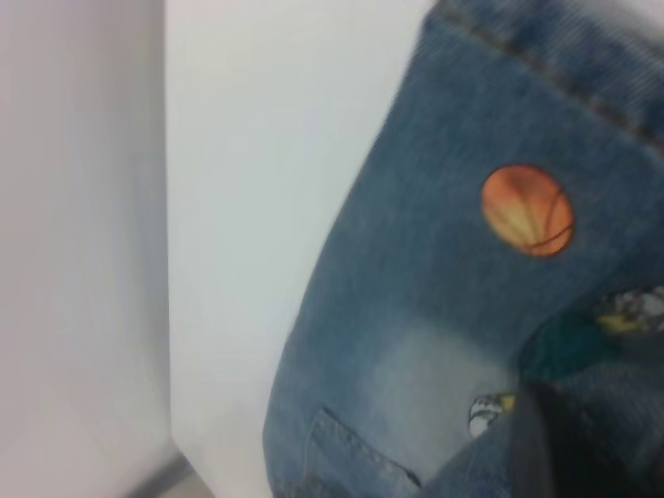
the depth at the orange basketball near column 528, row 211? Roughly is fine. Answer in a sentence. The distance between the lens and the orange basketball near column 528, row 211 is 14cm.
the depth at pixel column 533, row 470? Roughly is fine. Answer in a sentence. The distance between the lens and pixel column 533, row 470 is 9cm.
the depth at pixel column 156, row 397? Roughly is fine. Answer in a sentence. The distance between the lens and pixel column 156, row 397 is 72cm.
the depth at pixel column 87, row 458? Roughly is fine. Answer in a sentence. The distance between the lens and pixel column 87, row 458 is 73cm.
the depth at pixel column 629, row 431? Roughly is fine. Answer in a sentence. The distance between the lens and pixel column 629, row 431 is 11cm.
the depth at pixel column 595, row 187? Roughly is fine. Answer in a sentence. The distance between the lens and pixel column 595, row 187 is 13cm.
